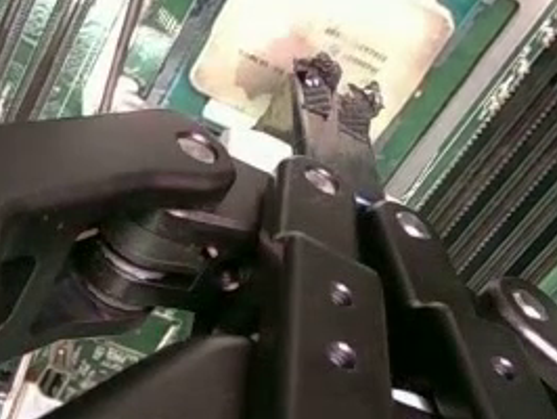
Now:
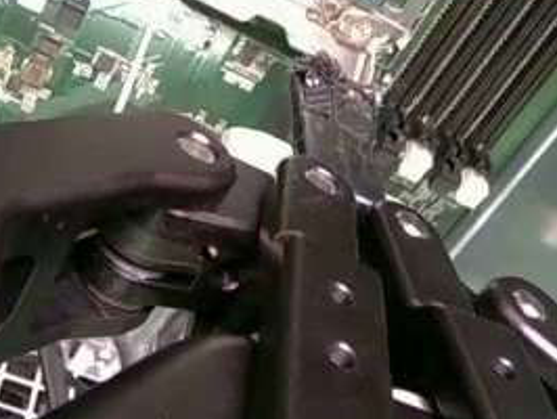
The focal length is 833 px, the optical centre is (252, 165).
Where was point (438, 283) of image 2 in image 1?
on the gripper
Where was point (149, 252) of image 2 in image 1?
moved
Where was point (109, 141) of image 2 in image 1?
on the gripper
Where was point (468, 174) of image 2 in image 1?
hidden
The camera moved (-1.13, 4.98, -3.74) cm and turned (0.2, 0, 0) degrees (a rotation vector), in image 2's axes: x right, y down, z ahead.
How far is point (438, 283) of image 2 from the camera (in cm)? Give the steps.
Match in image 1: it moves with the camera, so can't triangulate
Estimated depth: about 11.9 cm
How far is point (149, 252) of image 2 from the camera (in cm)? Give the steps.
Match in image 1: it moved, so can't triangulate
Estimated depth: about 11.2 cm
